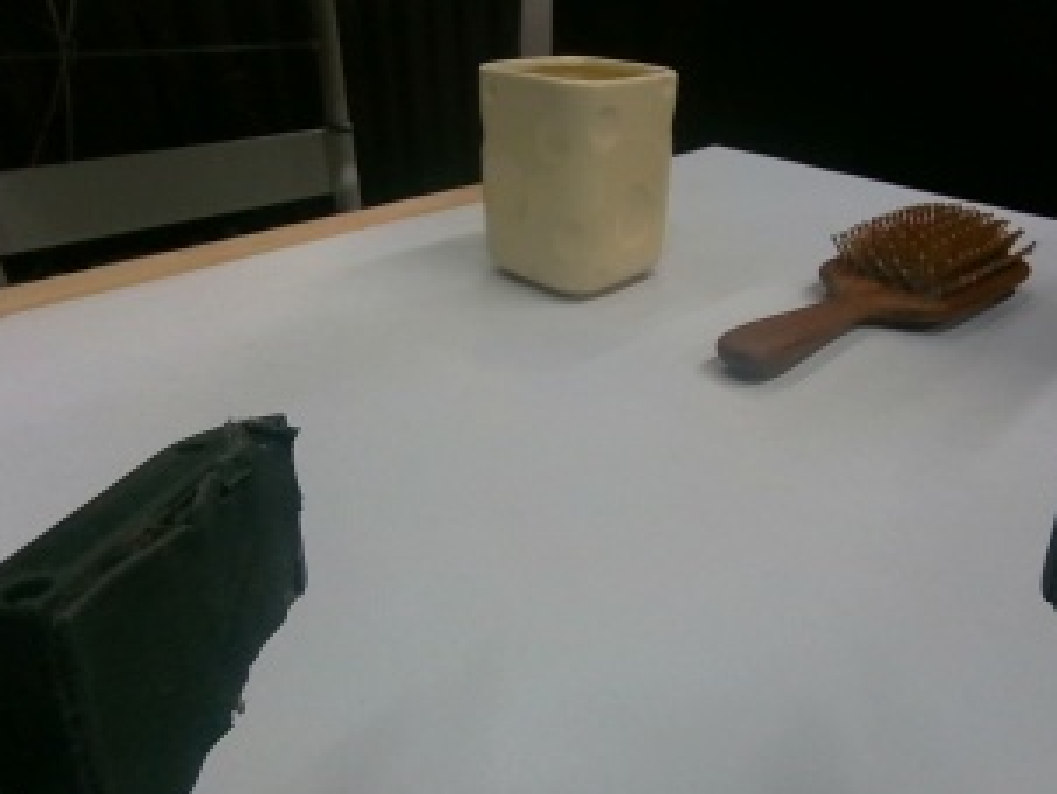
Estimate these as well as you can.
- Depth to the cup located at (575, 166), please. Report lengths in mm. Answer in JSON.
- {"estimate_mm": 368}
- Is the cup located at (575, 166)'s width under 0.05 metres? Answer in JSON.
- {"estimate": false}
